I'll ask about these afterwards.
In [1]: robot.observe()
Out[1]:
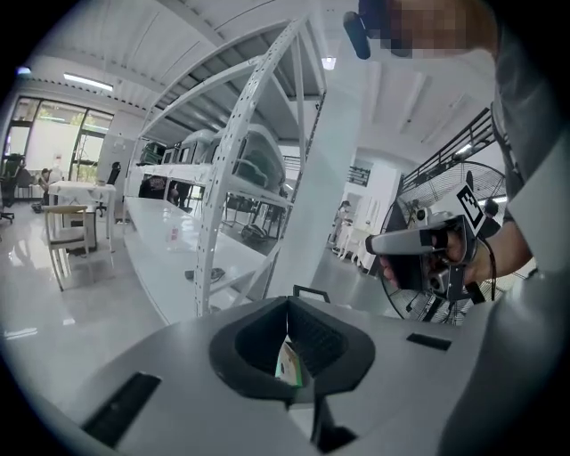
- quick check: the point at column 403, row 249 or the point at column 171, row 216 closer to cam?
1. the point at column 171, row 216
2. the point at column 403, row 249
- 2
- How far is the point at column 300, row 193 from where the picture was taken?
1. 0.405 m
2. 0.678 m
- 2
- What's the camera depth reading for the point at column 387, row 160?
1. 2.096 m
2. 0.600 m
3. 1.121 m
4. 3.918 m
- 4
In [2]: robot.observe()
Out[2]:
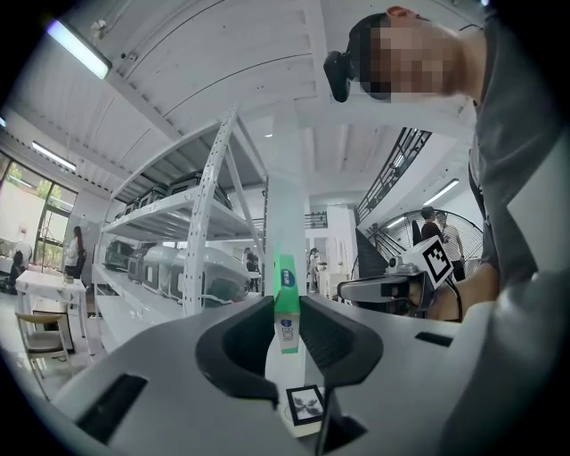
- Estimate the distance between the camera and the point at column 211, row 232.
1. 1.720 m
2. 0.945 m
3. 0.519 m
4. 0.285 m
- 2
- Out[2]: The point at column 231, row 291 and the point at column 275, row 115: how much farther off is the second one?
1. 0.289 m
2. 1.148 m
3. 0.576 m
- 3
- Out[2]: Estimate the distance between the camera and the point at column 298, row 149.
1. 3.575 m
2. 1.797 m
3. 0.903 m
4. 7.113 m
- 3
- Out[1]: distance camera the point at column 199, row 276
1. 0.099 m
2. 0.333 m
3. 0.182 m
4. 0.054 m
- 2
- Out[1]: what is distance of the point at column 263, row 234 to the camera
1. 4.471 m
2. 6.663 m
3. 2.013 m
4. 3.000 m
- 3
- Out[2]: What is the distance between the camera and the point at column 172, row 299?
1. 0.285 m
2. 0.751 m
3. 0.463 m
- 3
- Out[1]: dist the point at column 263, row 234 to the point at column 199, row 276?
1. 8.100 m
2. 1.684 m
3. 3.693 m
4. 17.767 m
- 2
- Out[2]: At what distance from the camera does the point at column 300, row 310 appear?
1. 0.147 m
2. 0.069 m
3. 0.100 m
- 3
